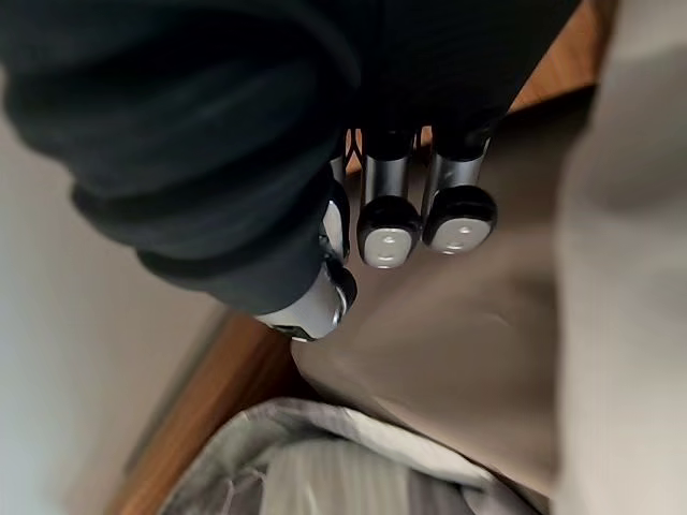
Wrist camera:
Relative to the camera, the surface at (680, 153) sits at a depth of 12 centimeters.
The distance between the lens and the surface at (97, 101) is 4 centimeters.
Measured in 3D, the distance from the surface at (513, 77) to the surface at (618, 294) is 10 centimeters.
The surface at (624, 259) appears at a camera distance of 13 centimeters.
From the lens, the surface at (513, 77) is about 7 centimeters away.
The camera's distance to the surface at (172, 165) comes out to 5 centimeters.
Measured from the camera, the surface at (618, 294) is 13 centimeters away.
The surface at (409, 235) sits 10 centimeters from the camera.
